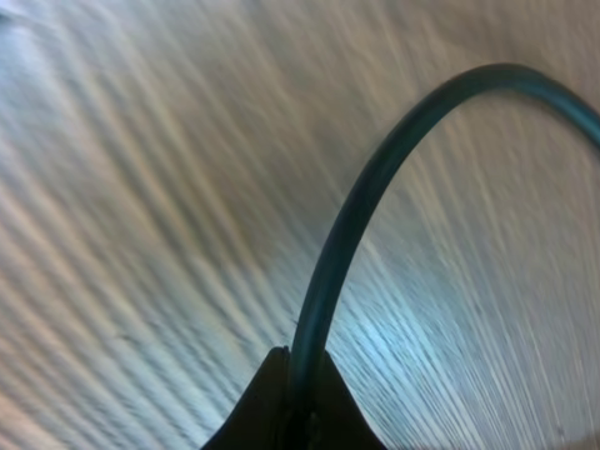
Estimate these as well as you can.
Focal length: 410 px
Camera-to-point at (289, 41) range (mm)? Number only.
90
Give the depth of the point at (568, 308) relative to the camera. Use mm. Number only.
146
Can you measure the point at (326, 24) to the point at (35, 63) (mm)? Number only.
61
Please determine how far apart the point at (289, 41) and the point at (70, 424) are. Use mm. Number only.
126
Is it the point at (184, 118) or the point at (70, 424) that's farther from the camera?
point at (70, 424)
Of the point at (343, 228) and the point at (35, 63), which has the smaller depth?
point at (35, 63)
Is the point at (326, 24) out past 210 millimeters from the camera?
nope
